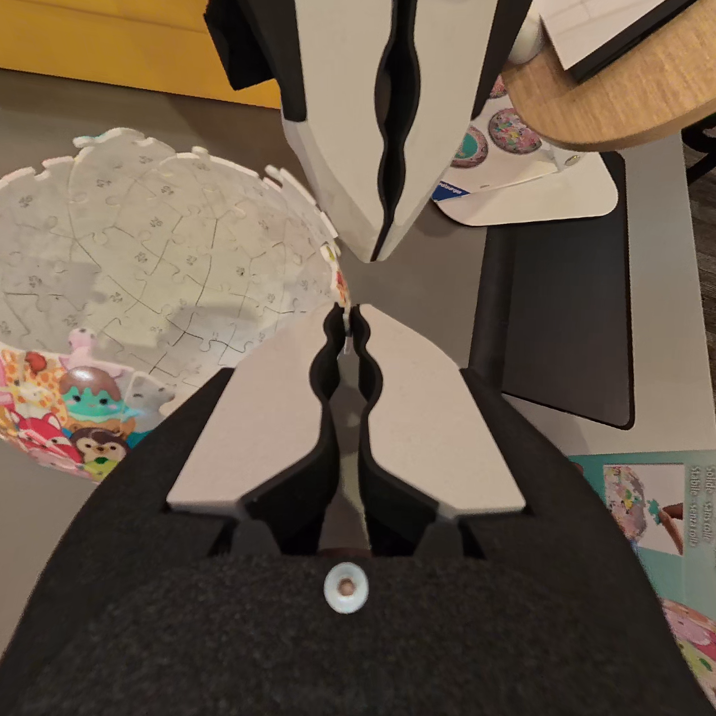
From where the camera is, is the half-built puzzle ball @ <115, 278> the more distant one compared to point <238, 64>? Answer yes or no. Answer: Yes
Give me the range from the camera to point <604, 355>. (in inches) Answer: 10.2 inches
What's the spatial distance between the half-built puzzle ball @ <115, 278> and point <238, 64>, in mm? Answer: 96 millimeters
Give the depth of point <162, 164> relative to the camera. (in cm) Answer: 13.1 centimeters
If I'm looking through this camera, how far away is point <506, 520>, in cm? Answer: 6.4 centimeters
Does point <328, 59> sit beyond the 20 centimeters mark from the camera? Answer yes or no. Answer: No
